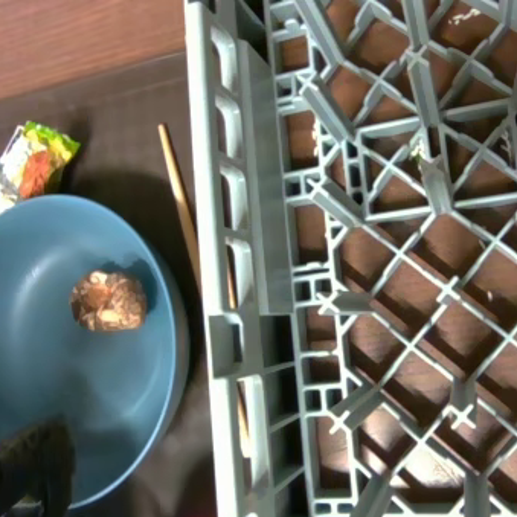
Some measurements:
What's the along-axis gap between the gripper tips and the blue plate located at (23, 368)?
0.237 m.
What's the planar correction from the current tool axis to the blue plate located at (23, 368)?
Left by 0.232 m; down by 0.151 m.
